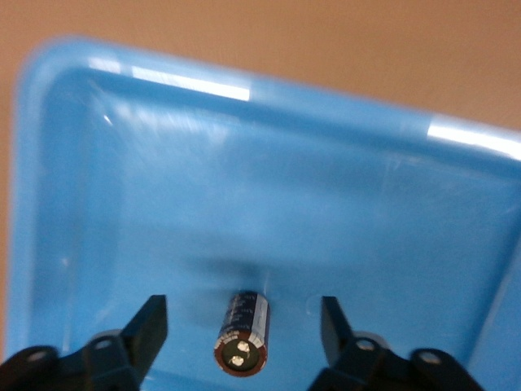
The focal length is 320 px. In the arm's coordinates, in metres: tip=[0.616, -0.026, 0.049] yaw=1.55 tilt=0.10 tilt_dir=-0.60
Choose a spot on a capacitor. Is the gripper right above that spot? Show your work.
Capacitor: at (242, 329)
Going straight down, the gripper lands at: (251, 279)
Gap right in the picture ≈ -0.002 m
Gap up in the picture ≈ -0.010 m
Picture right, in the arm's axes = (cos(yaw), sin(yaw)) = (cos(1.55), sin(1.55)) = (0.021, 1.000)
Picture up, in the arm's axes = (-sin(yaw), cos(yaw)) = (-1.000, 0.021)
Move = gap right × picture right + gap up × picture up = -0.002 × (0.021, 1.000) + (-0.010) × (-1.000, 0.021) = (0.010, -0.002) m
Goal = tip + move = (0.616, -0.026) + (0.010, -0.002) = (0.626, -0.028) m
Length of the move = √(0.010² + (-0.002)²) = 0.010 m
Lined up (within 0.02 m)? 0.010 < 0.02, so yes
